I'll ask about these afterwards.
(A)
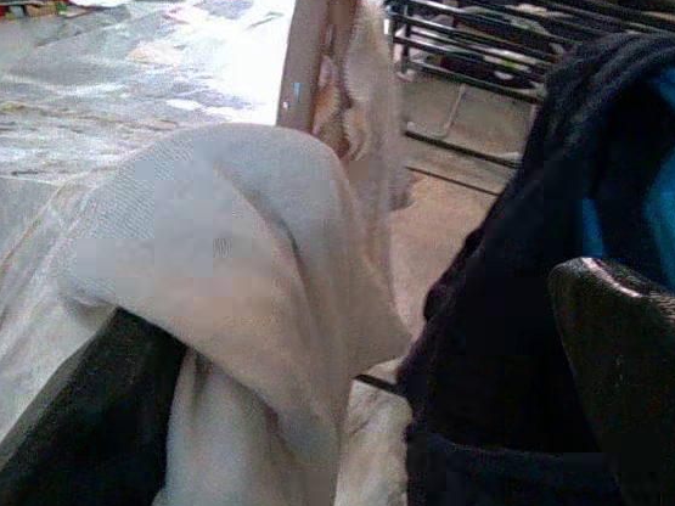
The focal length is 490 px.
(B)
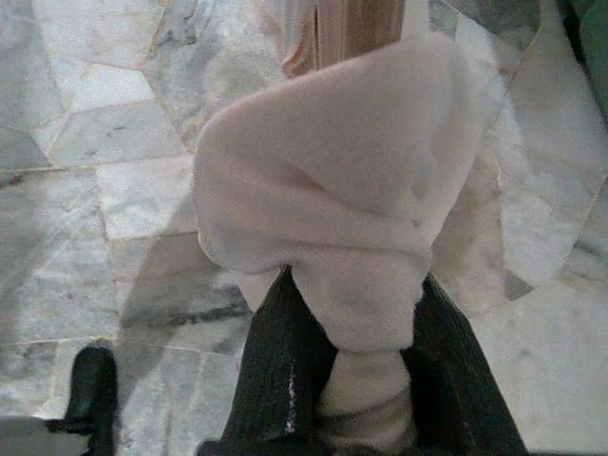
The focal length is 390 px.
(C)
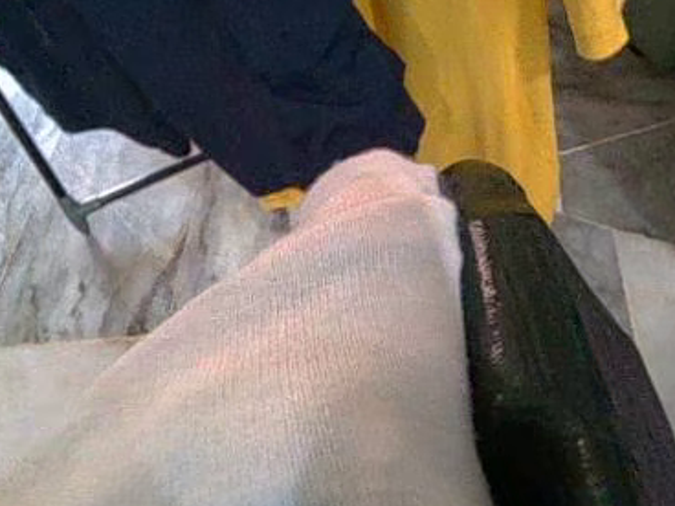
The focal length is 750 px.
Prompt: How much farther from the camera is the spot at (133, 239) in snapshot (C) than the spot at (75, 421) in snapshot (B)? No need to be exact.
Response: 585 millimeters

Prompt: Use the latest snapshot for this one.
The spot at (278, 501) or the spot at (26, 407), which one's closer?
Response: The spot at (278, 501)

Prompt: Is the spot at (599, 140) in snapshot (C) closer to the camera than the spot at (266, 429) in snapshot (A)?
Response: Nope

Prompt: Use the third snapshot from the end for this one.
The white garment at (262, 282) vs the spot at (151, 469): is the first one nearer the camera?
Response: Nope

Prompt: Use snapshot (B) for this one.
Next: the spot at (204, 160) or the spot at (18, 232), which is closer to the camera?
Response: The spot at (204, 160)

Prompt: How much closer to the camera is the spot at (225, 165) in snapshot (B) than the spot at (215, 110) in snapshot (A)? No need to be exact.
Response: 1294 millimeters

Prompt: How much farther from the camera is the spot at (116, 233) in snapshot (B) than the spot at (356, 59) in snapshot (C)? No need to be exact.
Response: 171 millimeters

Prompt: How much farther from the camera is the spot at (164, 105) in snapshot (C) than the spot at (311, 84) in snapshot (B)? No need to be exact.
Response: 526 millimeters

